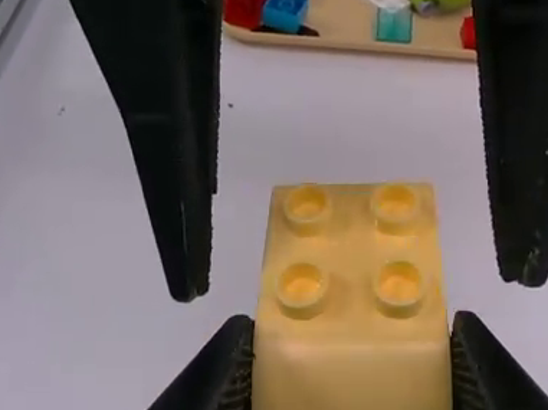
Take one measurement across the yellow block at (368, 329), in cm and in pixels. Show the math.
Actual size ≈ 3.0 cm
Edge pixels: (254, 331), (445, 329)
Size in the image = √((445 − 254)² + (331 − 329)²) = 191 px
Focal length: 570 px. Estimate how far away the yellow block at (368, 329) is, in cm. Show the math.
Depth = focal length × actual size ÷ size in the image = 570 × 3.0 ÷ 191 = 9.0 cm
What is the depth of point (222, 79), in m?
0.465
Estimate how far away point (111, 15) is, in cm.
8.2
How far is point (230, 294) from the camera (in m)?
0.350
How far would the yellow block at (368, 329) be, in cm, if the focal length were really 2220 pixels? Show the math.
Depth = focal length × actual size ÷ size in the image = 2220 × 3.0 ÷ 191 = 34.9 cm
